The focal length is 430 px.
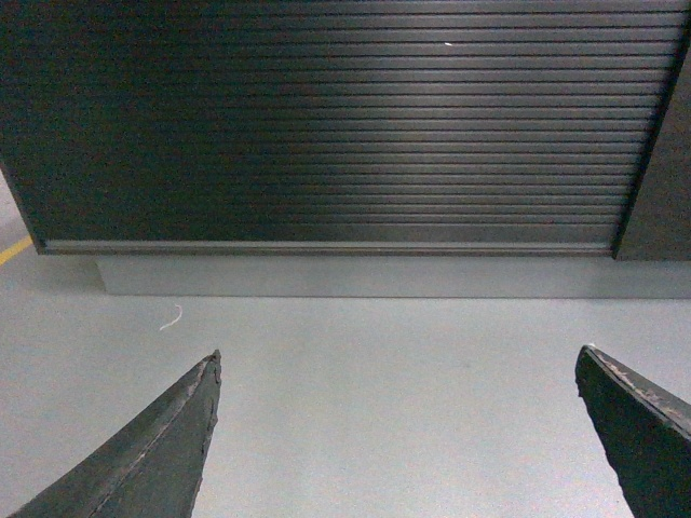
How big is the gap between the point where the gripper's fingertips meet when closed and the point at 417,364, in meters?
0.849

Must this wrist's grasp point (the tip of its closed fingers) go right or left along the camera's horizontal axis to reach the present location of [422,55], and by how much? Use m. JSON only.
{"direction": "right", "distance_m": 0.116}

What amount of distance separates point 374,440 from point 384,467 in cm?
5.3

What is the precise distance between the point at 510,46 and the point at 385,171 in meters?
0.320

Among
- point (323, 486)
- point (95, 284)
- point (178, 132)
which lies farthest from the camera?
point (95, 284)

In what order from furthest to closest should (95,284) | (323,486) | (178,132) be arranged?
(95,284) → (178,132) → (323,486)

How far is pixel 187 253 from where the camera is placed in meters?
1.032

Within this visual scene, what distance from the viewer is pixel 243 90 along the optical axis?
0.841 m

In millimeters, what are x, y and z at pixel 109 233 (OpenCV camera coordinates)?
(-585, -80, 1028)

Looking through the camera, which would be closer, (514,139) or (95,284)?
(514,139)

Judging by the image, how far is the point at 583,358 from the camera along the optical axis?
0.101 m

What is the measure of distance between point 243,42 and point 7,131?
560 millimetres

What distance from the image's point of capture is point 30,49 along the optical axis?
82.6 centimetres

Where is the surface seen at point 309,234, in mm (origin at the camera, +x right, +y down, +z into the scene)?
(-104, -74, 994)

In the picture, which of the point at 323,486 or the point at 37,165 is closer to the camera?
the point at 323,486

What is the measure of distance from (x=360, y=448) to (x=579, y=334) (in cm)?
58.7

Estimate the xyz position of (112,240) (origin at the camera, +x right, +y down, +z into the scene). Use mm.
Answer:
(-581, -65, 1036)

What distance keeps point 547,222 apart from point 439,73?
1.306 ft

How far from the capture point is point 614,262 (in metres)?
1.046

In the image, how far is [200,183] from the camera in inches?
37.28

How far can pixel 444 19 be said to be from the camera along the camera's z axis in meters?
0.766

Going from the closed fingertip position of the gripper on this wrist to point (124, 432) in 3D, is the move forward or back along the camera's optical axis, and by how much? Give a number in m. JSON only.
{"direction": "back", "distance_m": 0.027}

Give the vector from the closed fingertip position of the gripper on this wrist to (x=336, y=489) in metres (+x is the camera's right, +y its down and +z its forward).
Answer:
(-0.038, 0.332, 0.586)

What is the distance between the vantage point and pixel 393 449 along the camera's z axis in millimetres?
748

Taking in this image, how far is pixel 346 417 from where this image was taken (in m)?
0.806

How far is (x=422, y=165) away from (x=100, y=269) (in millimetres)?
869

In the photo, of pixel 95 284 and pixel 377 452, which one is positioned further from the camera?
pixel 95 284
